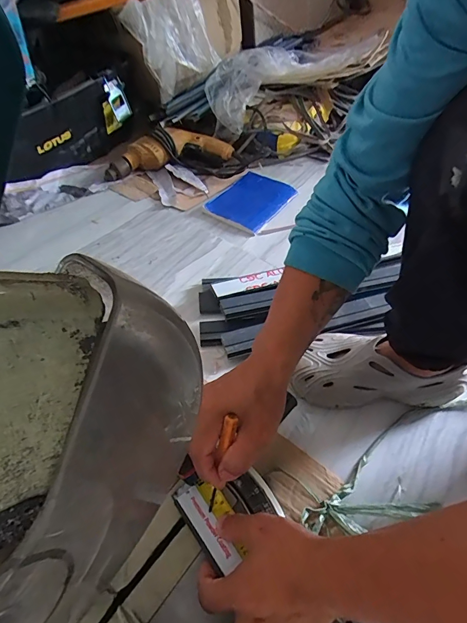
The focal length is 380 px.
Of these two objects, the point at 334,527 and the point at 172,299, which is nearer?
the point at 334,527

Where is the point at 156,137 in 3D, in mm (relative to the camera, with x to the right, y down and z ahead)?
(-195, -445, 954)

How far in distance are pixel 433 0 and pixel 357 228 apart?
17.0 cm

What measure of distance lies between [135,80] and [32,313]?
1118mm

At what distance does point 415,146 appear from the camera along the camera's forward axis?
289 millimetres

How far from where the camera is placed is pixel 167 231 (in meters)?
0.83

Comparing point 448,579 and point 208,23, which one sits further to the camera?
point 208,23

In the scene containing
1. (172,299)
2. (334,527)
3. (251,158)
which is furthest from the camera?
(251,158)

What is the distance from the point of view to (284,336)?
1.202 ft

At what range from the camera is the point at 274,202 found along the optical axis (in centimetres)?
89.3

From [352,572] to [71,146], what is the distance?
3.288 feet

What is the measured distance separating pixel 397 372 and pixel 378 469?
132 mm

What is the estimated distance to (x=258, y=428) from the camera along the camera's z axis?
334 mm

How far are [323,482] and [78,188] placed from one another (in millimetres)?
851

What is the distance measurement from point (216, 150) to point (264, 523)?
3.015ft

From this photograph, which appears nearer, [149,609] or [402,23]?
[402,23]

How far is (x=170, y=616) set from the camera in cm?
35.0

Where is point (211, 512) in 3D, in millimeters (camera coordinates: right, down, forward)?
(-21, 198, 377)

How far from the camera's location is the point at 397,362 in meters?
0.51

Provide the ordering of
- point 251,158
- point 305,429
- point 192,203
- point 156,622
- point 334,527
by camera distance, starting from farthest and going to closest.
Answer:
point 251,158 > point 192,203 > point 305,429 > point 334,527 > point 156,622

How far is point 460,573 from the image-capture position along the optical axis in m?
0.18

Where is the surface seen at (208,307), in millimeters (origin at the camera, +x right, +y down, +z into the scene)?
(-45, -8, 672)

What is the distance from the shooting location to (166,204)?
0.90m
